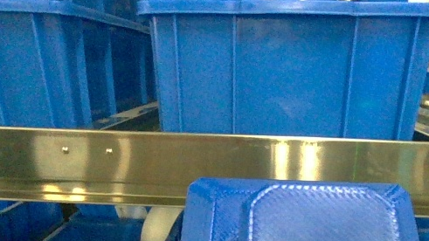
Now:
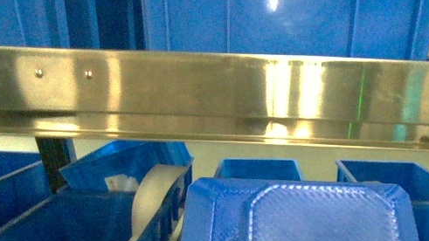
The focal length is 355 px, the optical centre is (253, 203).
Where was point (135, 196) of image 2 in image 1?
[144, 224]
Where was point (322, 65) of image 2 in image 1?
[318, 144]
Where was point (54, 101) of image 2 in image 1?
[78, 173]
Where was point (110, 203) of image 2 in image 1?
[120, 230]
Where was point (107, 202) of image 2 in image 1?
[116, 229]
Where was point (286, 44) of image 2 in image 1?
[285, 124]
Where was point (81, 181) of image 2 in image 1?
[93, 209]
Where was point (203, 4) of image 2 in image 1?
[211, 91]
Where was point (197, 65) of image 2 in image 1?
[205, 145]
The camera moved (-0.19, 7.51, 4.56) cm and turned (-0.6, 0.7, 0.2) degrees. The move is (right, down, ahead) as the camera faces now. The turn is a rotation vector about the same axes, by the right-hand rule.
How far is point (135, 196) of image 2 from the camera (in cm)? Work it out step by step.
Same point in image 1: (144, 224)
Lens distortion: small
With the camera's turn undone = (144, 224) rotated by (0.6, -0.7, -0.2) degrees = (139, 221)
Shift in y = 221 − 196 = 25 px
Pixels from centre = 221 − 203 = 18 px
Depth = (focal length × move down − pixels from centre × move ahead) ÷ shift = (355 × 7.51 − 18 × 4.56) ÷ 25 = (2666.05 − 82.08) ÷ 25 = 2583.97 ÷ 25 = 103.4 cm
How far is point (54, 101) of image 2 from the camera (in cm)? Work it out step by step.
Same point in image 1: (78, 173)
Lens distortion: small
With the camera's turn undone = (78, 173) rotated by (0.6, -0.7, -0.2) degrees = (72, 170)
Shift in y = 170 − 101 = 69 px
Pixels from centre = 170 − 203 = -33 px
Depth = (focal length × move down − pixels from centre × move ahead) ÷ shift = (355 × 7.51 − (-33) × 4.56) ÷ 69 = (2666.05 − (-150.48)) ÷ 69 = 2816.53 ÷ 69 = 40.8 cm
